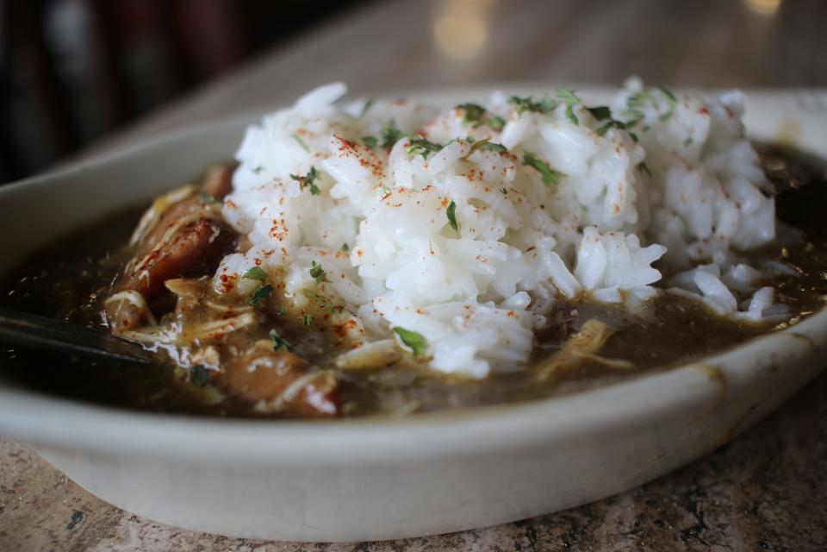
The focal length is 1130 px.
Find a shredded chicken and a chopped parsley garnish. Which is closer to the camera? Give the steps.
Shredded chicken: pixel (581, 352), depth ≈ 19.3 cm
Chopped parsley garnish: pixel (532, 104), depth ≈ 23.6 cm
Comparison: 19.3 < 23.6
Closer: shredded chicken
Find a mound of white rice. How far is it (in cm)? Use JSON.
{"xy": [499, 213], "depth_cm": 21.1}
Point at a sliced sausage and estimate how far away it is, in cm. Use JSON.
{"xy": [280, 384], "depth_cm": 18.8}
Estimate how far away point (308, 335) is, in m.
0.20
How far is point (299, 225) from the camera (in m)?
0.22
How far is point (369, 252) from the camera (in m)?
0.21
